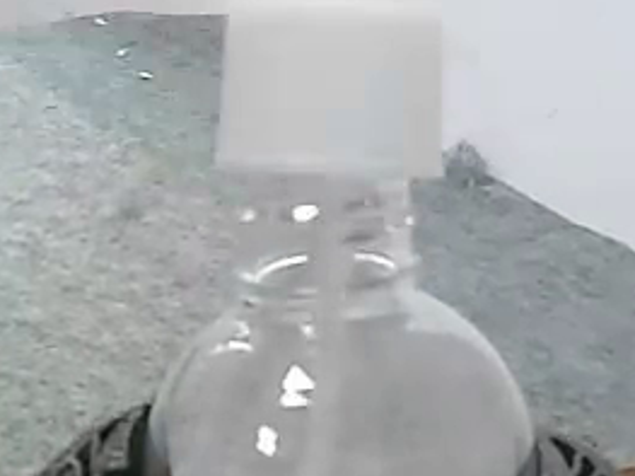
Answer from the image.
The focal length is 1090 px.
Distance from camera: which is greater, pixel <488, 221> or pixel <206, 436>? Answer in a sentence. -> Pixel <488, 221> is further away.
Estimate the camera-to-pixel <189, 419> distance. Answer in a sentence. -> Pixel <189, 419> sits about 4.5 inches away.
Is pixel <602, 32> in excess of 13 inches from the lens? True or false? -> true
